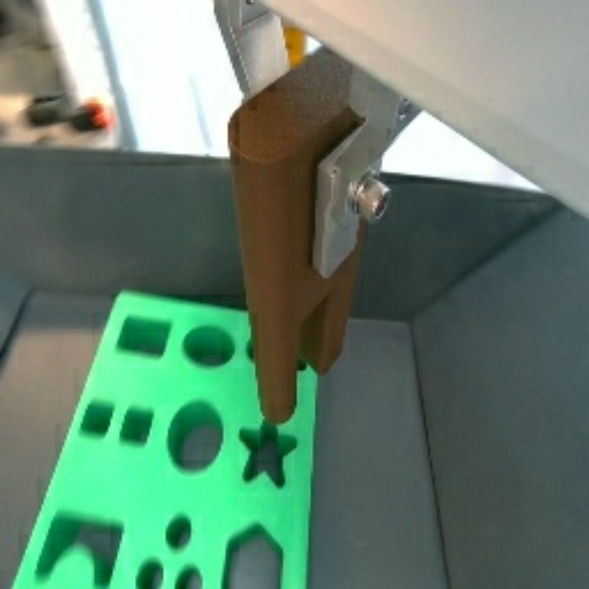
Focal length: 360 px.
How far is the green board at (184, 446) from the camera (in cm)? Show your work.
Physical span ~ 22.6 cm
Opposite edges: (68, 440), (312, 453)
Apparent span = sqrt((312 - 68)**2 + (453 - 440)**2) = 244 px
Depth = focal length * physical span / apparent span = 360 * 22.6 / 244 = 33.3 cm
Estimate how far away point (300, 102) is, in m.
0.122
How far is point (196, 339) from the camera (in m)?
0.401
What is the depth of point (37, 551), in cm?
29.0
